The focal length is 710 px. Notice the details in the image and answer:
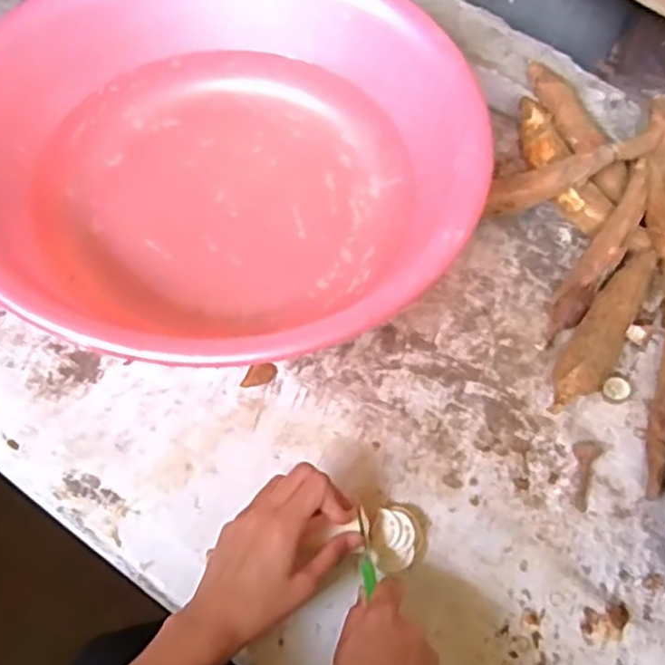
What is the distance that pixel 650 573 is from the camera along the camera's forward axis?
0.506m

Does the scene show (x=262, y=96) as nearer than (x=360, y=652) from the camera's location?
No

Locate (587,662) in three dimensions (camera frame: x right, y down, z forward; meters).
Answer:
(0.173, 0.224, 0.474)

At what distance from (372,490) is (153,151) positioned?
36.6 centimetres

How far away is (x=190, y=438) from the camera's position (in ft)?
1.780

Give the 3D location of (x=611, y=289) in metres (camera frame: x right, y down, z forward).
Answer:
(0.232, -0.035, 0.594)

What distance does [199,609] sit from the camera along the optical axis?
0.431m

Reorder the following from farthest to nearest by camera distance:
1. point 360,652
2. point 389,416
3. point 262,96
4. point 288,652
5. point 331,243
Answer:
point 262,96, point 331,243, point 389,416, point 288,652, point 360,652

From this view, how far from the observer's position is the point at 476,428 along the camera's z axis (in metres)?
0.559

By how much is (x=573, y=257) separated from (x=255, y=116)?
1.052ft

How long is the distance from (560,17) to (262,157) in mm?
739

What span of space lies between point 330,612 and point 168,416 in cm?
19.2

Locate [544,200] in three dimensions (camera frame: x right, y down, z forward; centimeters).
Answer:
(18.9, -11.7, 64.0)

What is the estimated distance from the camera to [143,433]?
547 mm

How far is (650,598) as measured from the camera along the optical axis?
0.496 m

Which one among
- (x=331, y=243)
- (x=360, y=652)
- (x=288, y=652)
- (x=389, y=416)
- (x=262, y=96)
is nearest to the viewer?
(x=360, y=652)

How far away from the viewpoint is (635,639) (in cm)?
48.1

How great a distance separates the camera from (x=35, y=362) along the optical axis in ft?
1.886

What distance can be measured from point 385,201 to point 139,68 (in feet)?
0.882

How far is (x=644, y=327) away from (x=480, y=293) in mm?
141

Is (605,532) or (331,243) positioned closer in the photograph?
(605,532)

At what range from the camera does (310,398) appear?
565mm

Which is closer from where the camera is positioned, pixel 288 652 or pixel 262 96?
pixel 288 652
